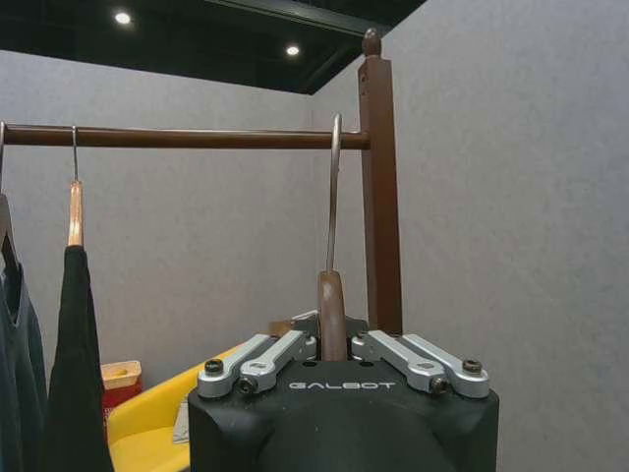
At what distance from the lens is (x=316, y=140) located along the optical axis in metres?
0.485

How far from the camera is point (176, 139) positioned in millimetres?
446
